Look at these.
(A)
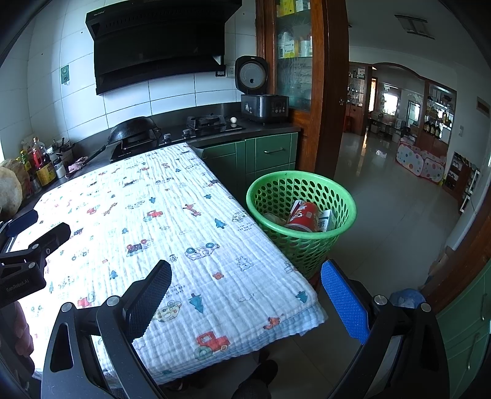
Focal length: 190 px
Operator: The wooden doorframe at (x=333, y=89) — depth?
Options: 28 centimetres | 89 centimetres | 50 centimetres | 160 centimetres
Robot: 89 centimetres
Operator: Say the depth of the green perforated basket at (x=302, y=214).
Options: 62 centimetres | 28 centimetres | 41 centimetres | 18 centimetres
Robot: 41 centimetres
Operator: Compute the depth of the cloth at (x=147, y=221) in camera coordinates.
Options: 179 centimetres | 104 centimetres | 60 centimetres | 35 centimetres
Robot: 35 centimetres
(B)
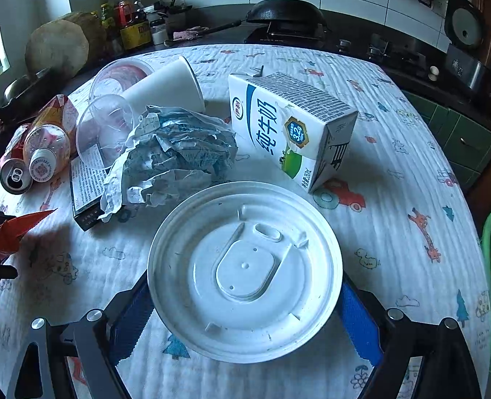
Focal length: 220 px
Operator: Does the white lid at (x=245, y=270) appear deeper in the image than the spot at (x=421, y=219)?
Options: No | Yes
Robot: No
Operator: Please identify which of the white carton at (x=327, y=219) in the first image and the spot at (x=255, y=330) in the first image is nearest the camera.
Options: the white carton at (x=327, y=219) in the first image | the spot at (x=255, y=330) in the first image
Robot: the spot at (x=255, y=330) in the first image
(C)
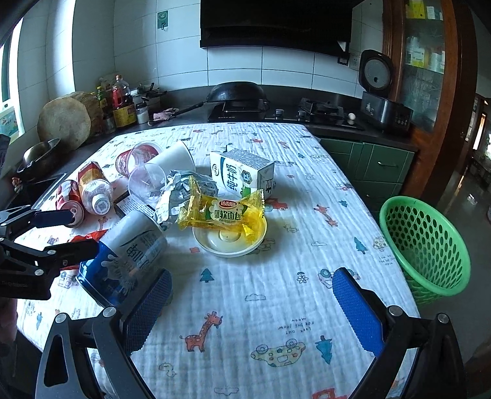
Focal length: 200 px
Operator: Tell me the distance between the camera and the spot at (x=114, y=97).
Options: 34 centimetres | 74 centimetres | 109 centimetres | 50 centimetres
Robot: 74 centimetres
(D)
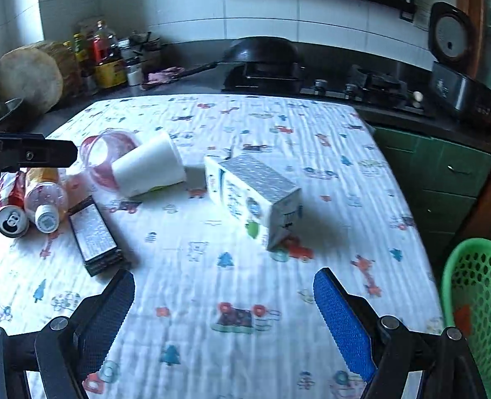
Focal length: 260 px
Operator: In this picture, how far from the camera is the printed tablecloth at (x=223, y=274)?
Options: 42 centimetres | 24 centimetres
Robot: 24 centimetres
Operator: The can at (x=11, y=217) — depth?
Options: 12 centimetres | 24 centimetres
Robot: 24 centimetres
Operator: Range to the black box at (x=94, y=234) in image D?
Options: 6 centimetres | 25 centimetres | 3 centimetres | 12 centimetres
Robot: 25 centimetres
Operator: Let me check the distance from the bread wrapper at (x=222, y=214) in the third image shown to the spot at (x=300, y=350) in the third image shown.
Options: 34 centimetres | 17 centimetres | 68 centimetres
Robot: 17 centimetres
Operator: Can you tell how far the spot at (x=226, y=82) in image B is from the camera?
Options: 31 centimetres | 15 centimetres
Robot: 31 centimetres
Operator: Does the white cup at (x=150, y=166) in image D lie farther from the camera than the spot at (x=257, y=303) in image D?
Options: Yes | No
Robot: Yes
